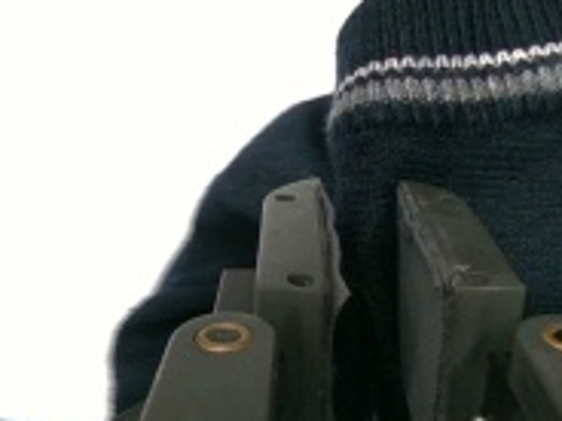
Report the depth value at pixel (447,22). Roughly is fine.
123 millimetres.
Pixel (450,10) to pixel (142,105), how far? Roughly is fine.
112 millimetres.
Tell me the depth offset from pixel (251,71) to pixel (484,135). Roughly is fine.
-89 millimetres.
